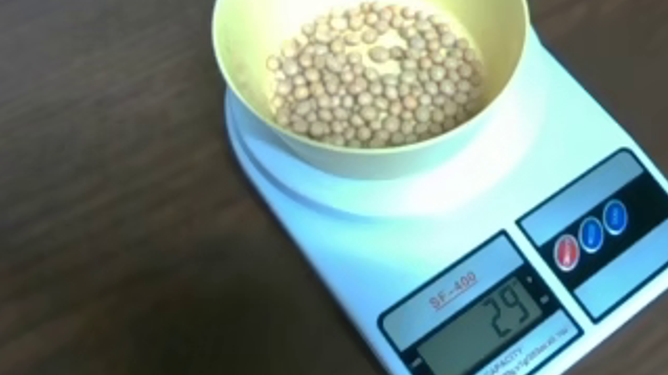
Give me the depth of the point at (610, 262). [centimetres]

It's roughly 27.6 cm from the lens.

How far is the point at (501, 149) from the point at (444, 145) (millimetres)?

Close to 55 mm.

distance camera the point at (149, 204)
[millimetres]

I'd estimate 332 mm.

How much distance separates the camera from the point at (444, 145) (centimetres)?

That's 24.3 cm.

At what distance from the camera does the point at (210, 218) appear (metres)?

0.325 m or so.

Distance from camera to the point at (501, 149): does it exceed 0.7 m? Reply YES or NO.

NO

